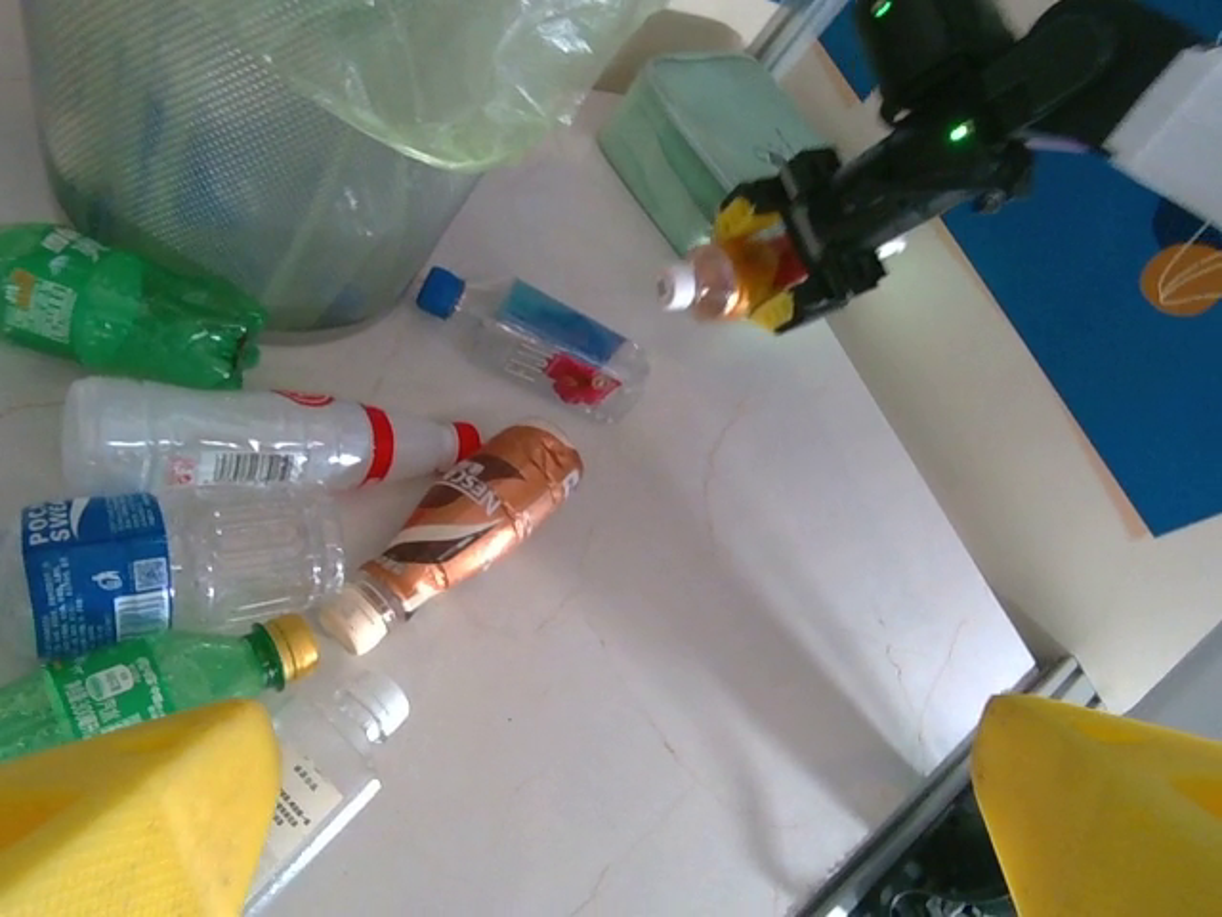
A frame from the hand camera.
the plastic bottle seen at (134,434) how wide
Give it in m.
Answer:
0.045 m
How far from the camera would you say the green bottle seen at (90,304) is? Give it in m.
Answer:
0.341 m
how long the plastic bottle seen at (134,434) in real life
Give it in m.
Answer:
0.202 m
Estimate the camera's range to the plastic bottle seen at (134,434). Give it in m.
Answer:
0.320 m
